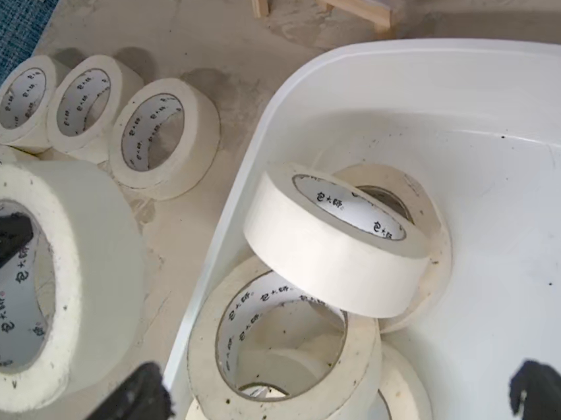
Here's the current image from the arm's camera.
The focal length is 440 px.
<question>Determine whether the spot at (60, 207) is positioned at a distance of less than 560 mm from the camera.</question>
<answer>yes</answer>
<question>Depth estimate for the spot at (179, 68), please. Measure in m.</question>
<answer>about 0.545 m</answer>
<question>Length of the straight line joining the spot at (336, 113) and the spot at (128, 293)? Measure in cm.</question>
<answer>about 22.3 cm</answer>
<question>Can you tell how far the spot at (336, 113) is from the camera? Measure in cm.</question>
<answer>about 39.0 cm</answer>
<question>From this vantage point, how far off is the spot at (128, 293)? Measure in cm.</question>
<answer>about 25.1 cm</answer>
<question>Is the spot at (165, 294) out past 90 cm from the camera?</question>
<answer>no</answer>
